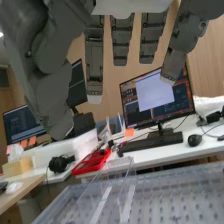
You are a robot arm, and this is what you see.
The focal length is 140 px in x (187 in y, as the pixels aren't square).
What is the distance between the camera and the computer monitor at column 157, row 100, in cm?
Relative to the camera, the computer monitor at column 157, row 100 sits at a depth of 106.9 cm.
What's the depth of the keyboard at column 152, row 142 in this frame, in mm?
From the viewpoint of this photo, the keyboard at column 152, row 142 is 931 mm away.
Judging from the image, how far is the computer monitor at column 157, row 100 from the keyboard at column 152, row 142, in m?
The real-world distance between the computer monitor at column 157, row 100 and the keyboard at column 152, row 142 is approximately 0.275 m.
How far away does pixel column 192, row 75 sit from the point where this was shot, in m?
The estimated depth of pixel column 192, row 75 from the camera is 2.243 m.
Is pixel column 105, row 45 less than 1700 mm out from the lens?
no
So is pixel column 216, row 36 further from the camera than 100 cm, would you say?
yes
